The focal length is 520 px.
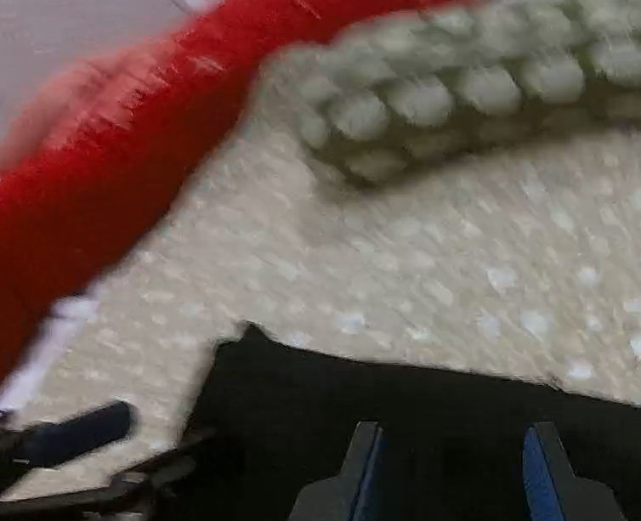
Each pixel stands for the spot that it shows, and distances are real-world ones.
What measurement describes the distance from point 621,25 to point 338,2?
0.519 m

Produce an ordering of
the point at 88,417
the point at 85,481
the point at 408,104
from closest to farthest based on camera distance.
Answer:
the point at 88,417, the point at 85,481, the point at 408,104

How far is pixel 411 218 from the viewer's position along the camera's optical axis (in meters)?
0.387

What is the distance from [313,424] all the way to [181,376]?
0.189m

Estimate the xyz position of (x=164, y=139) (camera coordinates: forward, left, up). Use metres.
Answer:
(0.607, 0.193, 0.145)

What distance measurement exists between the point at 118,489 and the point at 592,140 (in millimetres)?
381

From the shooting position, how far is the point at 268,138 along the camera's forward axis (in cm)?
65.9

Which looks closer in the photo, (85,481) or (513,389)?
(513,389)

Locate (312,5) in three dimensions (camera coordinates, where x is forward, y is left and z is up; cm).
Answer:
(71.7, 2.9, 37.6)

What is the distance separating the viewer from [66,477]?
0.331 metres

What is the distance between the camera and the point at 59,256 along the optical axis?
0.565 meters

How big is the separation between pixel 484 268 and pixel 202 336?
0.212 meters

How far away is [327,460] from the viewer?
182 mm

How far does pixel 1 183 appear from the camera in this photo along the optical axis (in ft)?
1.765

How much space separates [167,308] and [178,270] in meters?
0.063

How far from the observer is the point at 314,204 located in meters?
0.492

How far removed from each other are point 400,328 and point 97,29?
5.513ft

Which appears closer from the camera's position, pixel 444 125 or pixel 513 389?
pixel 513 389

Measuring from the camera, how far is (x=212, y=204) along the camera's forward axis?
605 mm

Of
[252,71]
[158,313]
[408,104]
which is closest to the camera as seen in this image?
[408,104]

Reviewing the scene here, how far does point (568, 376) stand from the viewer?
8.36 inches

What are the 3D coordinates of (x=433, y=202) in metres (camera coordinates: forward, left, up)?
(0.393, -0.085, 0.045)

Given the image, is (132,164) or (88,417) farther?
(132,164)
